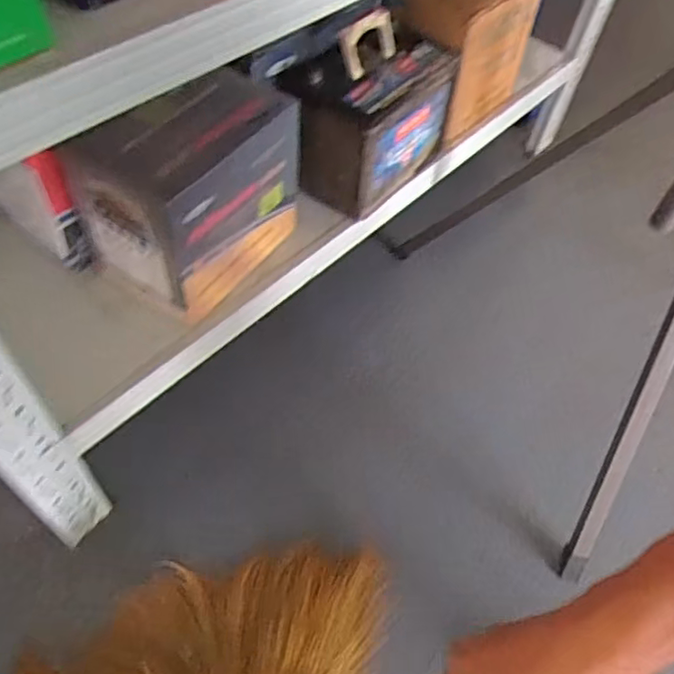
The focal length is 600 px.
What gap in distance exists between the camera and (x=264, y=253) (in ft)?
3.148

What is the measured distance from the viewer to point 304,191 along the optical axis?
1017 millimetres

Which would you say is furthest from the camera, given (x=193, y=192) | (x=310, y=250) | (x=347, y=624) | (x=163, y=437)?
(x=163, y=437)

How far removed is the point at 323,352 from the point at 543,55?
88.4 centimetres

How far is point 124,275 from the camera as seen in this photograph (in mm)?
934

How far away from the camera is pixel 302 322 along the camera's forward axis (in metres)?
1.257

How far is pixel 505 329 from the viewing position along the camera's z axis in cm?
132.4

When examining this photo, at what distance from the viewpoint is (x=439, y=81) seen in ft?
3.238

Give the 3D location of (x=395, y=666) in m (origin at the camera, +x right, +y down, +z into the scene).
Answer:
(0.089, 0.503, 0.923)

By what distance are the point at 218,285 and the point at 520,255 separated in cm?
72.1

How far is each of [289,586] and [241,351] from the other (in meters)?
0.471

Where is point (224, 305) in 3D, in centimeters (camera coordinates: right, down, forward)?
(-17.2, -4.8, 92.0)

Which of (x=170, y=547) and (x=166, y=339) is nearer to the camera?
(x=166, y=339)

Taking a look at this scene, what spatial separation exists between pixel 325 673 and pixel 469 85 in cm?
99.6

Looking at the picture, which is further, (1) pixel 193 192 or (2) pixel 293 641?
(2) pixel 293 641

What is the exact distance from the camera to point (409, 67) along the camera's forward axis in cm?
98.8

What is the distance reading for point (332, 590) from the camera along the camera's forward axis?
943mm

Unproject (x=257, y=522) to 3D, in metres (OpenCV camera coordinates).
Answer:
(-0.143, 0.335, 1.090)

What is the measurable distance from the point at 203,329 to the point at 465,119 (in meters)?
0.657

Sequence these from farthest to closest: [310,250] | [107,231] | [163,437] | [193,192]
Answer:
[163,437], [310,250], [107,231], [193,192]

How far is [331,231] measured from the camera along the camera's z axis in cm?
104.2

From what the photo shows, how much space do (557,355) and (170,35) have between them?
1049mm
